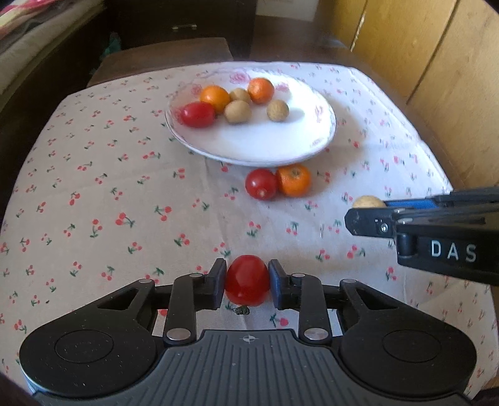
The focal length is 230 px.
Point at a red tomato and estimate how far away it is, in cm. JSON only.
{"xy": [247, 279], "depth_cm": 13.6}
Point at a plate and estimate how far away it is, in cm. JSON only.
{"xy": [259, 147], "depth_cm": 23.5}
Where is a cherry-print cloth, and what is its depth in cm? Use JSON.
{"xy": [109, 194], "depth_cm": 19.6}
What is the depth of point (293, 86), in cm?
27.3
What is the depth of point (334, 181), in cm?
22.8
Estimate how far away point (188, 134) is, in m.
0.220
